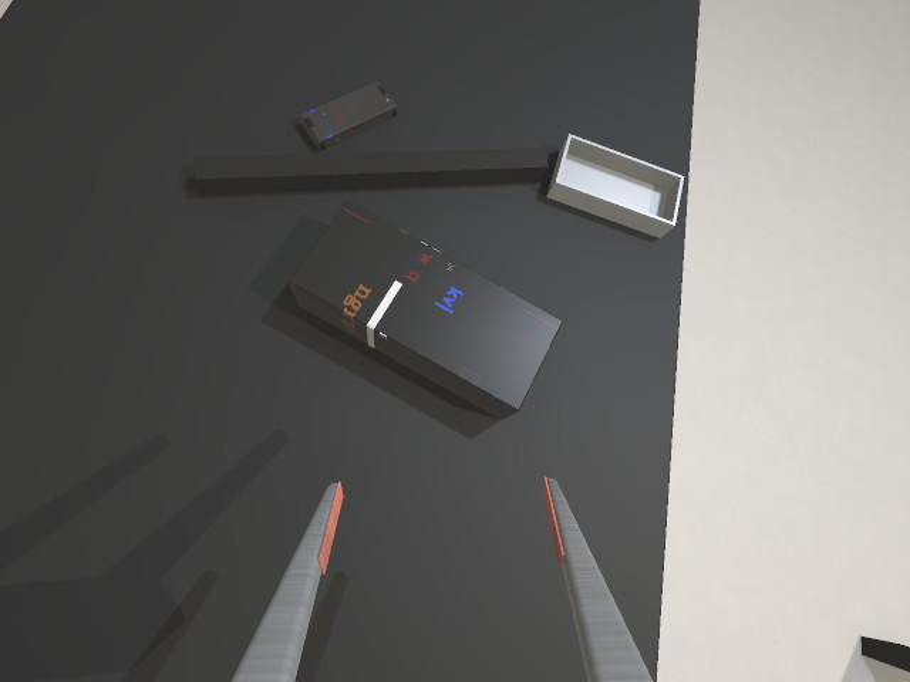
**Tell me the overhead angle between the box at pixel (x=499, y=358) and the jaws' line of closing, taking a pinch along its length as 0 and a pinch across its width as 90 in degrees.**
roughly 30 deg

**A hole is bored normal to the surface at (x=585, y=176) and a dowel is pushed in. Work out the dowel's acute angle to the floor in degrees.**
roughly 90 deg

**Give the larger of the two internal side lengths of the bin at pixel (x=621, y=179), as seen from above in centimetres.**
roughly 8.5 cm

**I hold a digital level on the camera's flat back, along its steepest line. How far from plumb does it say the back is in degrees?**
roughly 72 deg

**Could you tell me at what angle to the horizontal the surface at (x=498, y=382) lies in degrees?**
roughly 0 deg

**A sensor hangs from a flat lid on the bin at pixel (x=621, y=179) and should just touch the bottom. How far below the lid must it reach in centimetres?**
roughly 1.6 cm

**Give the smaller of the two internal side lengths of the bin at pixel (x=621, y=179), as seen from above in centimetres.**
roughly 3.9 cm

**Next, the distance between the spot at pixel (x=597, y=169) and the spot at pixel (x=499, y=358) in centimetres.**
roughly 18.6 cm

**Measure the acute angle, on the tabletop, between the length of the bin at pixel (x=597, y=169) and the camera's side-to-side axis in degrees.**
roughly 17 deg

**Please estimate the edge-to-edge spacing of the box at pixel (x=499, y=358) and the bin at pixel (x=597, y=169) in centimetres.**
roughly 10.0 cm

